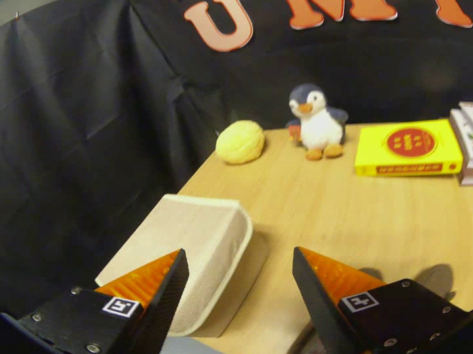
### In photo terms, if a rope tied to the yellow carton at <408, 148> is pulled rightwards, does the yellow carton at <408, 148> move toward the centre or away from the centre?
away from the centre

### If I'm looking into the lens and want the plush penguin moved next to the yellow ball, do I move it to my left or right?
right

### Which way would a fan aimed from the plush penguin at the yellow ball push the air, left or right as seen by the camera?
left

